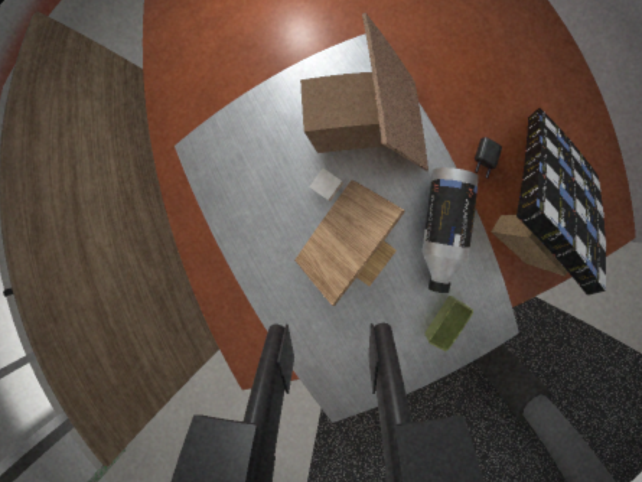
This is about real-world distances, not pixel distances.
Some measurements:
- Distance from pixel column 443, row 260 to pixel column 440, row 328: 13.1 centimeters
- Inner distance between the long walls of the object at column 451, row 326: 3.4 centimeters
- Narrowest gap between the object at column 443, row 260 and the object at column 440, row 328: 2.2 centimeters
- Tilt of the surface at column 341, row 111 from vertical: 90 degrees
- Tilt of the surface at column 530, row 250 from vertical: 1 degree
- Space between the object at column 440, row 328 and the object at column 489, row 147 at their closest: 18.3 centimeters
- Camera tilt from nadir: 9 degrees
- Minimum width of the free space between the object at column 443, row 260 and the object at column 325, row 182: 11.6 centimeters
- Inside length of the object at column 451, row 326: 7.1 centimeters
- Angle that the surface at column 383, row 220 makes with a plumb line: 48 degrees
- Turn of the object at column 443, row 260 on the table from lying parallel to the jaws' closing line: 82 degrees
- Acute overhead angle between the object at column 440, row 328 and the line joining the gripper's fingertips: 60 degrees
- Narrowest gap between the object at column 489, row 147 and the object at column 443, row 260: 1.8 centimeters
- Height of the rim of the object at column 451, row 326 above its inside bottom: 2.4 centimeters
